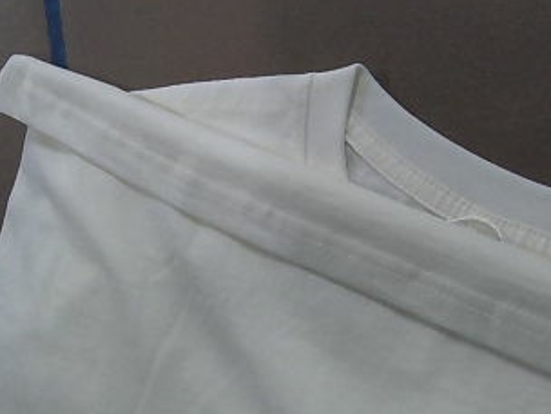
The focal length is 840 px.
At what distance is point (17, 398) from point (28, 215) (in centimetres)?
9.5

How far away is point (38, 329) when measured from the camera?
0.426 meters

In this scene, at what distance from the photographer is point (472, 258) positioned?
33.7 cm

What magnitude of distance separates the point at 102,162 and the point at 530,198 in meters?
0.207

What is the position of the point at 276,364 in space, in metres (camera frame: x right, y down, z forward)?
(0.000, 0.069, 0.368)

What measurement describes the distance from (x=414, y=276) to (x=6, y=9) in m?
0.271

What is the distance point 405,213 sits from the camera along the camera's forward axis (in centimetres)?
35.1

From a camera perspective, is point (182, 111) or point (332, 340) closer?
point (332, 340)

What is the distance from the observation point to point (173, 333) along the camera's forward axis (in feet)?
1.289

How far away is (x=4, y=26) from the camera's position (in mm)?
460

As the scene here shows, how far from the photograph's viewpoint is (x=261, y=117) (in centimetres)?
38.4

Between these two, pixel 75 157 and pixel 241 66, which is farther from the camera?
pixel 75 157

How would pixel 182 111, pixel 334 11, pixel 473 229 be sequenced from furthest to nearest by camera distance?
pixel 182 111 > pixel 334 11 > pixel 473 229

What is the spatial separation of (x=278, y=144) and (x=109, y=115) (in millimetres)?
95

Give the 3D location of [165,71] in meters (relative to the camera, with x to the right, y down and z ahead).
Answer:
(-0.054, -0.066, 0.410)

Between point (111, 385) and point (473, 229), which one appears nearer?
point (473, 229)

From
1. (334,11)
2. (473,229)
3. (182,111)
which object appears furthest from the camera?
(182,111)

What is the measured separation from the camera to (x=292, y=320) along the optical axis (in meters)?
0.367

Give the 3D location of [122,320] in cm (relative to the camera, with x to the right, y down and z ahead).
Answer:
(-7.5, 5.5, 40.6)

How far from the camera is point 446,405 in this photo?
13.20 inches

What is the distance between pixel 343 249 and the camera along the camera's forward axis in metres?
0.360

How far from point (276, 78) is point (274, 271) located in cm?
8.7
